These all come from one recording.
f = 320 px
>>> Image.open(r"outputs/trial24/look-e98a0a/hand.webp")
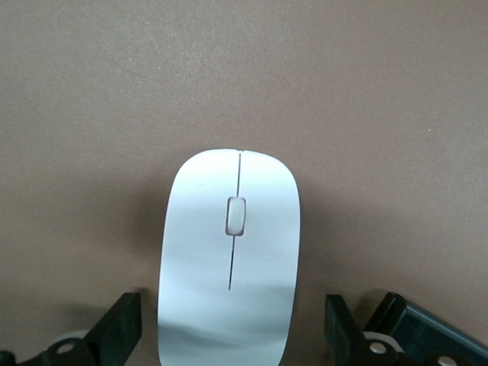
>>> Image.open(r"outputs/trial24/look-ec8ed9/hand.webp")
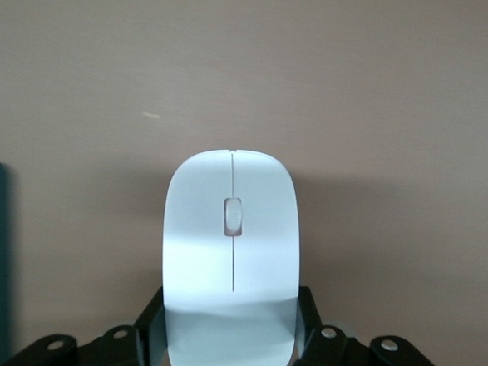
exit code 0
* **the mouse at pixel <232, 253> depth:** 13.3 cm
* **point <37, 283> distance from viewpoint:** 21.6 cm
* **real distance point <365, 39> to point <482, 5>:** 7.9 cm
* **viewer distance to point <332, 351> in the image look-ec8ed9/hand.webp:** 10.3 cm
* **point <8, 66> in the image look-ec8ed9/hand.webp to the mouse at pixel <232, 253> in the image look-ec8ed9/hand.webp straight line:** 18.2 cm
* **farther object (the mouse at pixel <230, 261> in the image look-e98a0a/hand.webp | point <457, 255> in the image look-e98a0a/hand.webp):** point <457, 255> in the image look-e98a0a/hand.webp
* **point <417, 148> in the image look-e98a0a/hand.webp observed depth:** 15.7 cm
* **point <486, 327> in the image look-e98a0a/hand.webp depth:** 17.6 cm
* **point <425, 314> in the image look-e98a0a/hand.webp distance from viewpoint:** 15.5 cm
